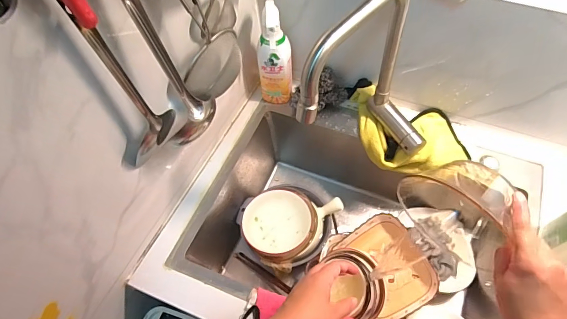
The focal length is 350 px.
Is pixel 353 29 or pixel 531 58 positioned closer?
pixel 353 29

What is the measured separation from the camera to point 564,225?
20.73 inches

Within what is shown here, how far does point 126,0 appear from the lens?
0.38m

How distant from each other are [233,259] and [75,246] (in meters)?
0.41

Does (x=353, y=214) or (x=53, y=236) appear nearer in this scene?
(x=53, y=236)

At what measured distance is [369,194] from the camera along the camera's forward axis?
2.885ft

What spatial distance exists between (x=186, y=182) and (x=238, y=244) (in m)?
0.23

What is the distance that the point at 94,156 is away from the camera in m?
0.45

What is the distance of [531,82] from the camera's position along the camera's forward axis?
0.60m

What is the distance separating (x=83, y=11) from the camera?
327 millimetres

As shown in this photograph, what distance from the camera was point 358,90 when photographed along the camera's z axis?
0.74 metres

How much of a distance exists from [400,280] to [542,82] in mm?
459

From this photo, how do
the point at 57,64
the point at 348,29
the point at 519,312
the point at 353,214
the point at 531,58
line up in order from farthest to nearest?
the point at 353,214, the point at 531,58, the point at 348,29, the point at 57,64, the point at 519,312

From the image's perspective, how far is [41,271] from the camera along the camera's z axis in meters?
0.43

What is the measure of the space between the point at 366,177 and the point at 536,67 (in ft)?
1.42

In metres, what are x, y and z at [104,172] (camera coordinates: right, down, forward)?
(-0.236, 0.018, 0.472)

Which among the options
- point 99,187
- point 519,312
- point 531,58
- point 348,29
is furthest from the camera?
point 531,58

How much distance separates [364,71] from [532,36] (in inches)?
11.36

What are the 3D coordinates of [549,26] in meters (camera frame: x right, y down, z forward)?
(0.395, -0.198, 0.503)

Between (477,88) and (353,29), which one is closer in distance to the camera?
(353,29)

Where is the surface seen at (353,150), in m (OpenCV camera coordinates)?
(0.186, -0.024, 0.906)

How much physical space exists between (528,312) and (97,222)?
52.8 cm

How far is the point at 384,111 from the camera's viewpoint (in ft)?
2.31
